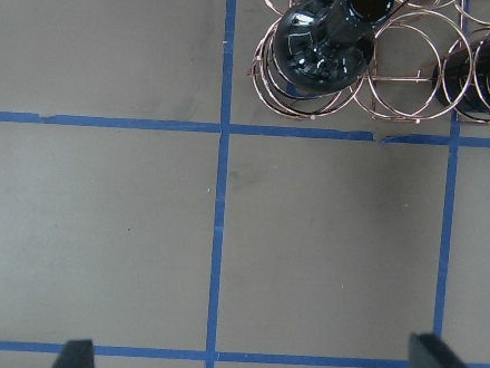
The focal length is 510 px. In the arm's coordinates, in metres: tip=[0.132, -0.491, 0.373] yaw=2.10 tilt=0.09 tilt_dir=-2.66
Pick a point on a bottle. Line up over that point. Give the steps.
Bottle: pixel (324, 37)
Where the gripper would land: (221, 213)
Error right in the picture: about 0.065 m
Error up in the picture: about 0.136 m
Picture right, in the arm's axes = (cos(yaw), sin(yaw)) = (cos(2.10), sin(2.10)) = (-0.505, 0.863)
Picture up, in the arm's axes = (-sin(yaw), cos(yaw)) = (-0.863, -0.505)
Move = error right * picture right + error up * picture up = 0.065 * (-0.505, 0.863) + 0.136 * (-0.863, -0.505) = (-0.150, -0.013) m
Goal = tip + move = (0.132, -0.491) + (-0.150, -0.013) = (-0.018, -0.504) m
Distance to move = sqrt((-0.150)^2 + (-0.013)^2) = 0.151 m
Lined up to begin with (within 0.02 m)? 0.151 >= 0.02, so no
